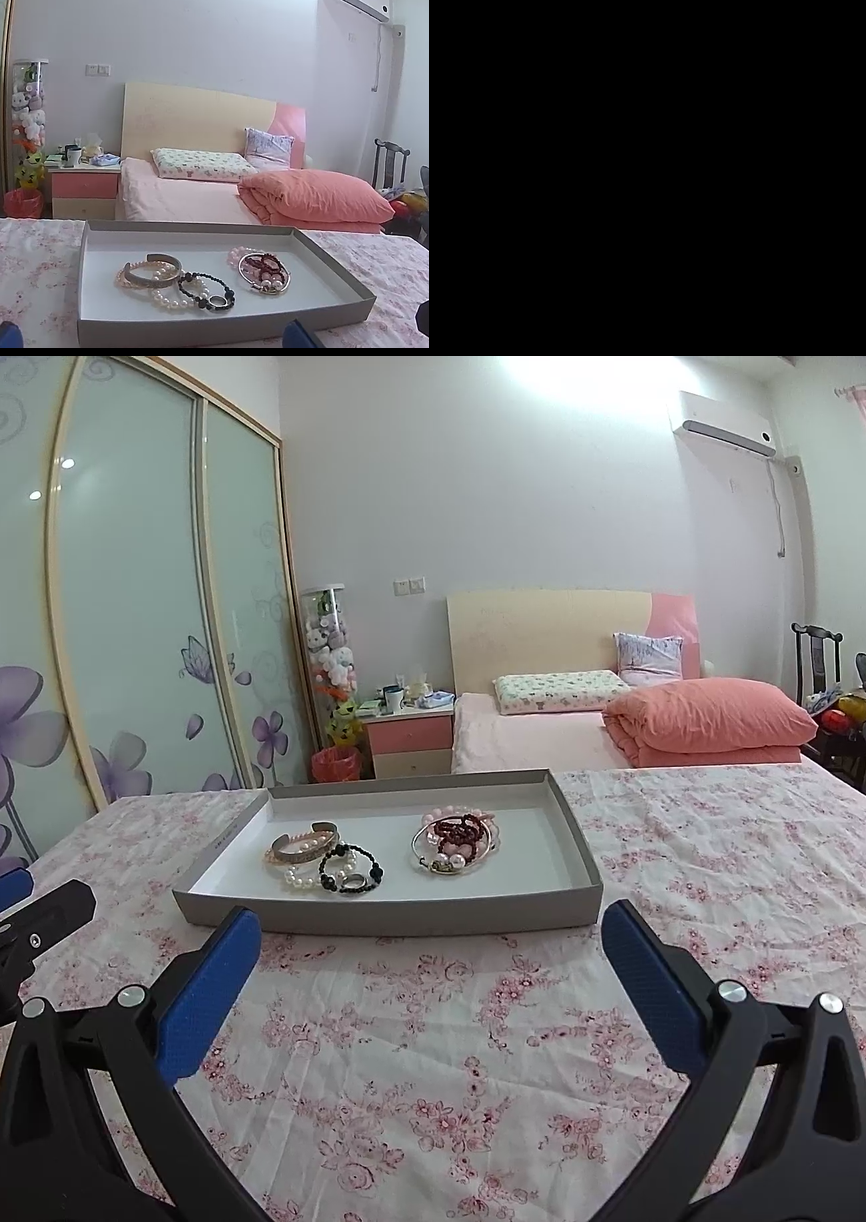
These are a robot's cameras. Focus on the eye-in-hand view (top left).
<question>In this image, which is closer: the grey tray at <222, 331> or point <418, 298>?</question>
<answer>grey tray at <222, 331></answer>
<question>Along the viewing direction, how far away is point <205, 8>? (in mm) Just the number.</question>
<answer>2231</answer>
<question>Judging from the image, how far is the grey tray at <222, 331> from point <146, 295>? (in mm) Just the number.</question>
<answer>100</answer>
<question>How far away does point <20, 286> sit from the point where this was shot? (in mm) Just the number.</question>
<answer>275</answer>
<question>Depth reading at point <146, 295>? (in mm) Just the number.</question>
<answer>309</answer>
<question>What's the distance from my viewpoint to point <40, 290>? (in mm) Just the number.</question>
<answer>279</answer>
<question>Camera-wise, point <43, 45> or point <10, 318>, which is closer?</question>
<answer>point <10, 318></answer>
<question>what is distance between point <418, 298> and point <43, 45>
(in mm) Just the number.</question>
<answer>2416</answer>
